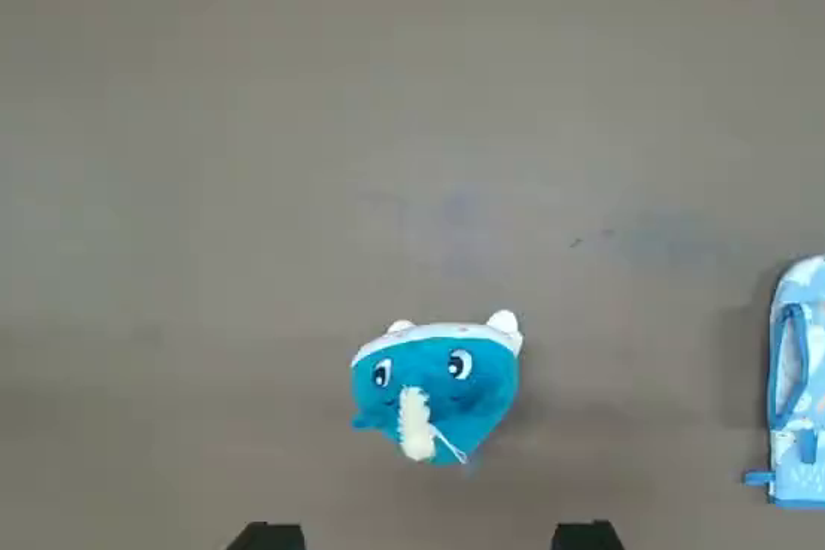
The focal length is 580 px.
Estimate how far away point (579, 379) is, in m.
0.612
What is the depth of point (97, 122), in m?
0.601
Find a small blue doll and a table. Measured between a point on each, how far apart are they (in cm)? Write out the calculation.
Small blue doll: at (431, 385), depth ≈ 43.8 cm
Table: at (214, 184), depth ≈ 60.3 cm
Gap across the image ≈ 31.5 cm
Depth gap = 60.3 - 43.8 = 16.5 cm
Total distance = √(gap across the image² + depth gap²) = √(31.5² + 16.5²) = 35.6 cm
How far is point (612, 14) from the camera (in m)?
0.568
